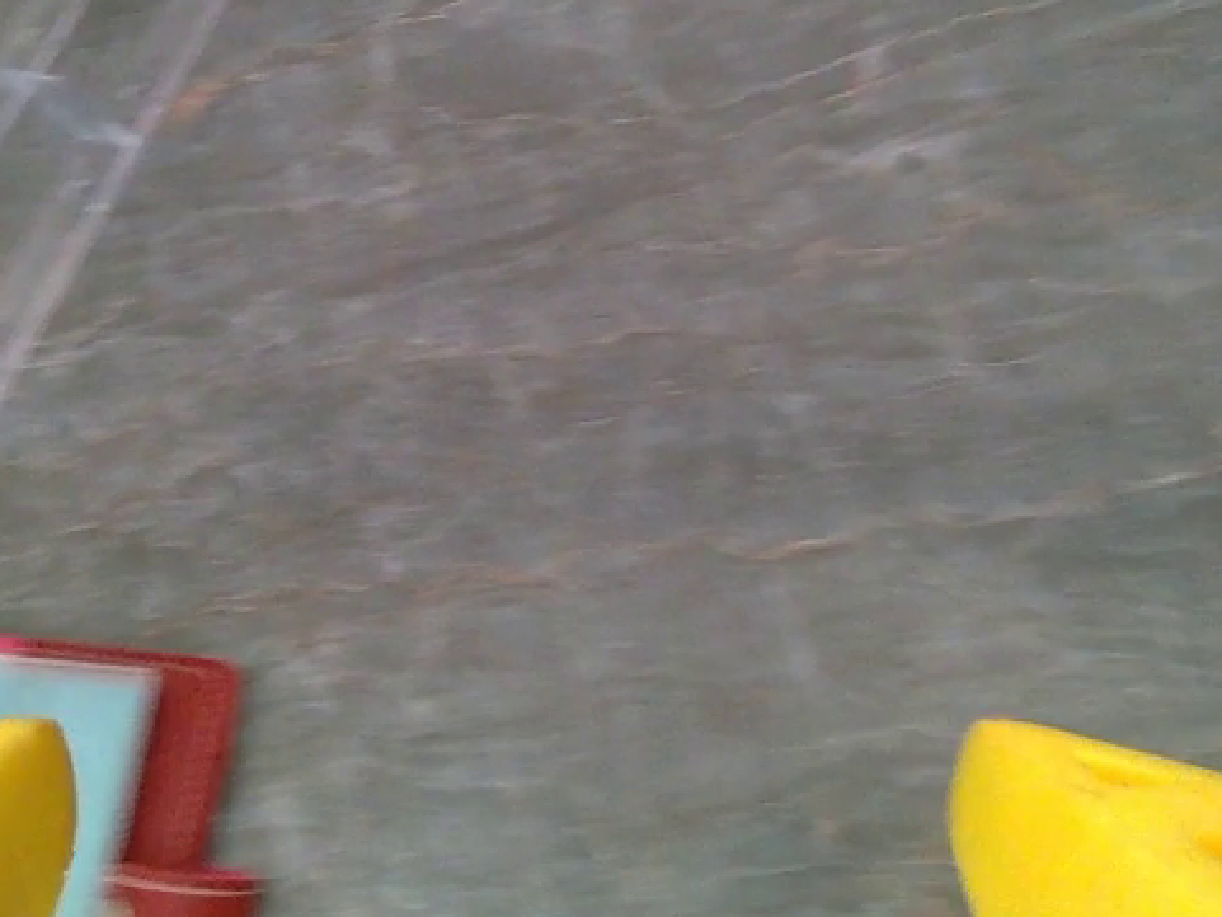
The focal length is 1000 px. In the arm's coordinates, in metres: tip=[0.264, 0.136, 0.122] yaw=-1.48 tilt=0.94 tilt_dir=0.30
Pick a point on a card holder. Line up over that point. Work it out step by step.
Card holder: at (196, 722)
Spot straight below the gripper: (672, 828)
Error right in the image ≈ -0.097 m
Error up in the image ≈ 0.022 m
Image right, in the arm's axes = (cos(yaw), sin(yaw)) = (cos(-1.48), sin(-1.48)) = (0.091, -0.996)
Image up, in the arm's axes = (-sin(yaw), cos(yaw)) = (0.996, 0.091)
Move = error right × image right + error up × image up = -0.097 × (0.091, -0.996) + 0.022 × (0.996, 0.091) = (0.013, 0.099) m
New position = tip + move = (0.264, 0.136) + (0.013, 0.099) = (0.277, 0.235) m
Length of the move = √(0.013² + 0.099²) = 0.100 m
Already lined up (within 0.02 m)? 0.100 ≥ 0.02, so no
